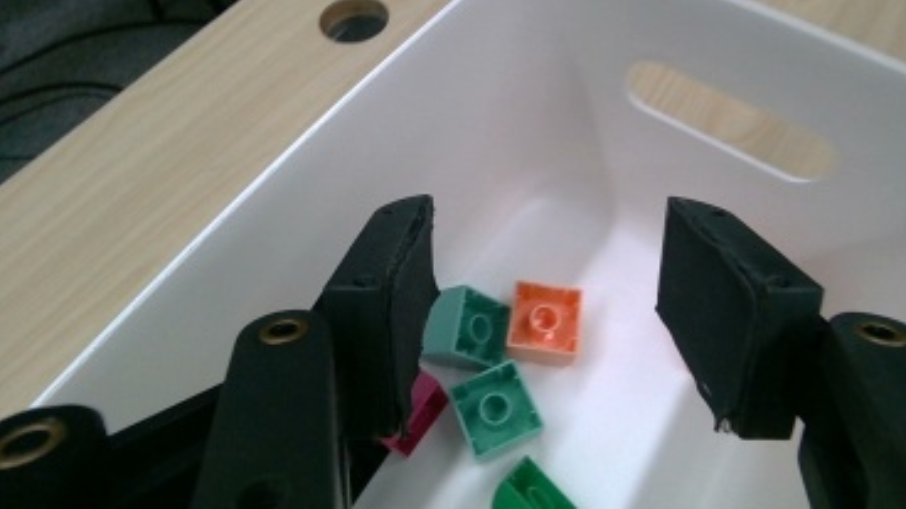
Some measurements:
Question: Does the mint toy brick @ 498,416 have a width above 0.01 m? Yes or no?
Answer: yes

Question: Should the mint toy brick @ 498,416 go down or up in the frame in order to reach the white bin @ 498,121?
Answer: up

